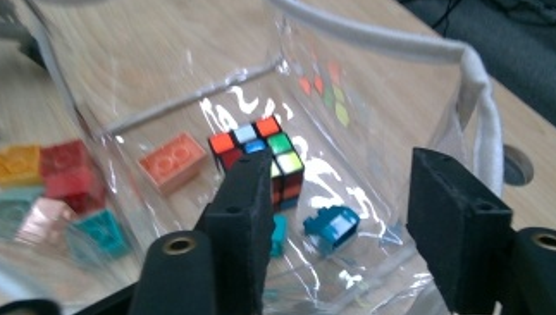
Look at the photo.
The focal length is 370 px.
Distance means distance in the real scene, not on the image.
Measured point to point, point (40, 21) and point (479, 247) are twenty-seven centimetres apart.
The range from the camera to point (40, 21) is twenty-four centimetres.
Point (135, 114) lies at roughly thirty-seven centimetres from the camera.
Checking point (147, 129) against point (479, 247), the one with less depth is point (479, 247).
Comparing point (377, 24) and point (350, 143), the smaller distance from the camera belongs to point (350, 143).
